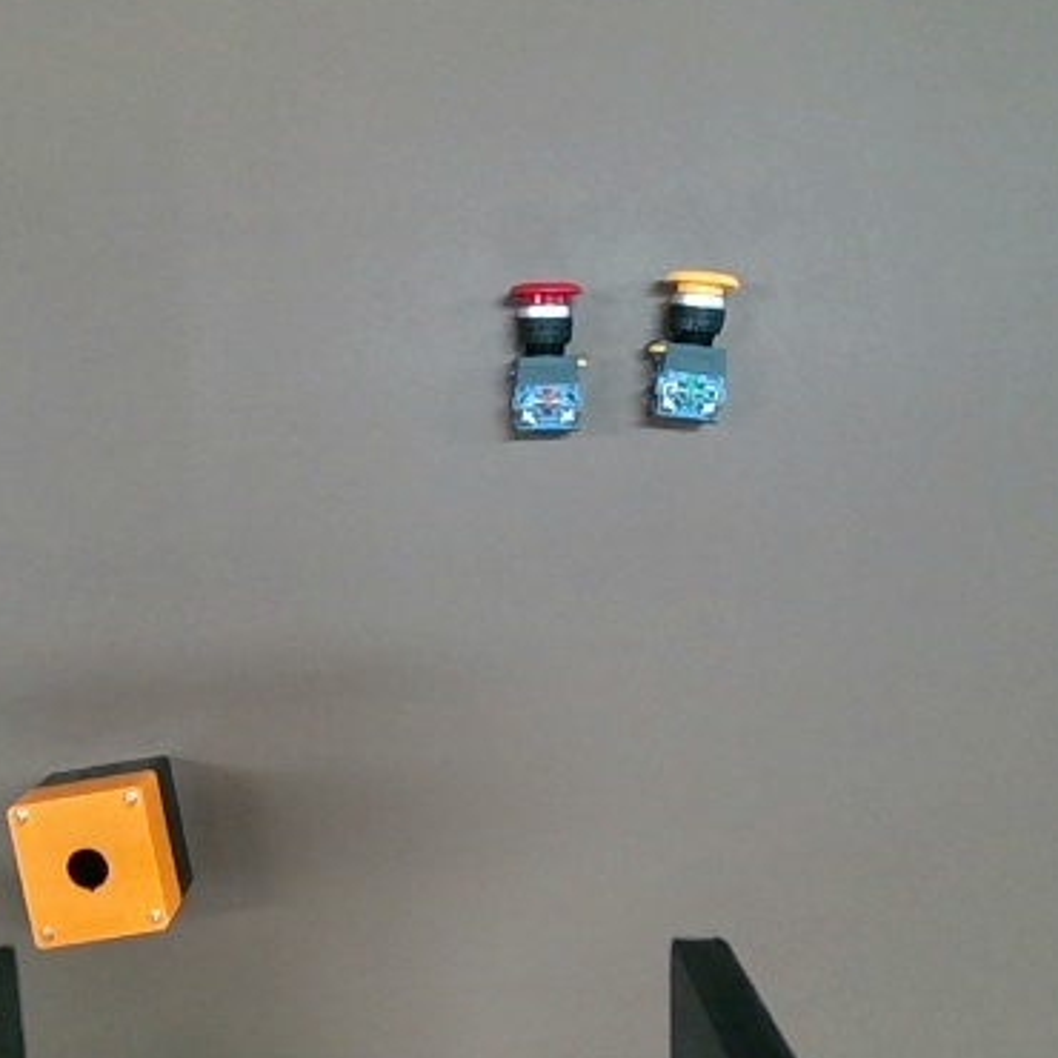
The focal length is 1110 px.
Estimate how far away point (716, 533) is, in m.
0.612
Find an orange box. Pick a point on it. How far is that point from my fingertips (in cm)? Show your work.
Where the fingertips would meet: at (345, 962), depth ≈ 16.4 cm
Orange box: at (98, 833), depth ≈ 56.7 cm
Ahead = object depth - fingertip depth = 56.7 - 16.4 = 40.3 cm
Right of the fingertips ≈ -15.3 cm
Down from the fingertips ≈ 8.1 cm
Distance = sqrt(ahead^2 + right^2 + down^2) = sqrt(40.3^2 + (-15.3)^2 + 8.1^2) = 43.9 cm
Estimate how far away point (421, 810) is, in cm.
62.9
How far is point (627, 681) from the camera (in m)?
0.620
